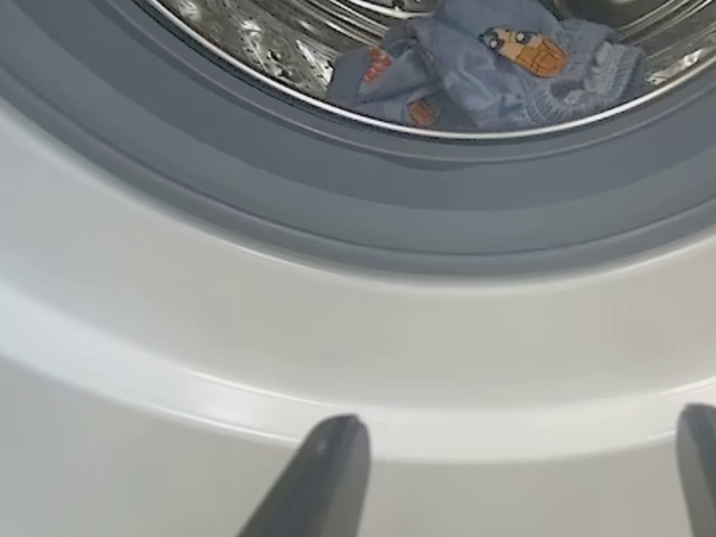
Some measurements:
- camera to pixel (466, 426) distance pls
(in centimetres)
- 31 centimetres, roughly.
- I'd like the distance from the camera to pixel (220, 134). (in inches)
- Close to 11 inches.
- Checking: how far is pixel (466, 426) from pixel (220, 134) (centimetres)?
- I'd say 14 centimetres.
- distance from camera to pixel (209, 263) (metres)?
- 0.29 metres from the camera.
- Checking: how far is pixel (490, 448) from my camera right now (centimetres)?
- I'd say 31 centimetres.
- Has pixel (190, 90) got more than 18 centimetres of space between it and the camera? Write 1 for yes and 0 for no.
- 1
